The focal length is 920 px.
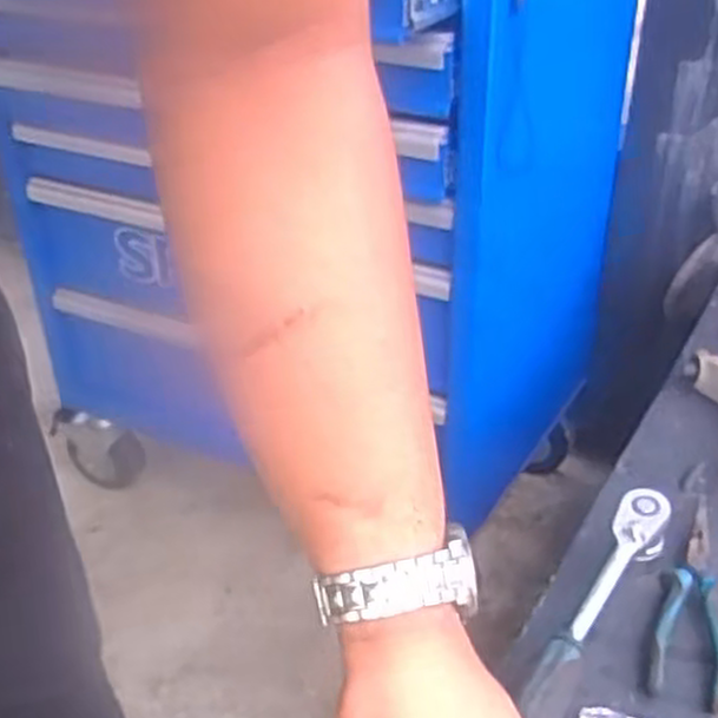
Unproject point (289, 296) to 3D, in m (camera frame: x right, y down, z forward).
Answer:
(-0.026, -0.023, 0.350)

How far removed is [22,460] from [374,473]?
29.7 cm

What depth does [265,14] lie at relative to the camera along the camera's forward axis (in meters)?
0.35

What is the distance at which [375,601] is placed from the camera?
33.6 centimetres

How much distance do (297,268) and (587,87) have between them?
0.99 m

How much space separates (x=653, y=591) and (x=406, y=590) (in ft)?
1.17

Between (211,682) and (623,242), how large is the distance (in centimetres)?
83.8

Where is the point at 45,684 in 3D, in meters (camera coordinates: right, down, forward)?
(-0.213, 0.221, 0.613)

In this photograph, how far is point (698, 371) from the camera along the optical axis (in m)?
0.85

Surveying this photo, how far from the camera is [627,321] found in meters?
1.39

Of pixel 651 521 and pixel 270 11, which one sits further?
pixel 651 521

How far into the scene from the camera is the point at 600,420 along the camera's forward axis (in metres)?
1.44

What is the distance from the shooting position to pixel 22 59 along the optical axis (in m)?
1.12

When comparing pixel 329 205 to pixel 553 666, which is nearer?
pixel 329 205

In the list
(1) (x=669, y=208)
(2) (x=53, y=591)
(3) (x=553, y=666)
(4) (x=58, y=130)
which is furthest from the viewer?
(1) (x=669, y=208)

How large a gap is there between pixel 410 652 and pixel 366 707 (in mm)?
26

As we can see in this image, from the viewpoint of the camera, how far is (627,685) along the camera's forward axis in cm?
56.3

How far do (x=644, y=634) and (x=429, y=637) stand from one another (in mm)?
317

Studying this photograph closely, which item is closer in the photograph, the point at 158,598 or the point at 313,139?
the point at 313,139

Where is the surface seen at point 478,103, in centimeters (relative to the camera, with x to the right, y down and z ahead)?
(10.6, -22.5, 83.6)

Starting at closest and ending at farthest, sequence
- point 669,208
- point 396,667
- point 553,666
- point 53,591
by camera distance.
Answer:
1. point 396,667
2. point 553,666
3. point 53,591
4. point 669,208

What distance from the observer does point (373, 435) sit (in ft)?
1.14

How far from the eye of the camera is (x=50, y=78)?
3.744 feet
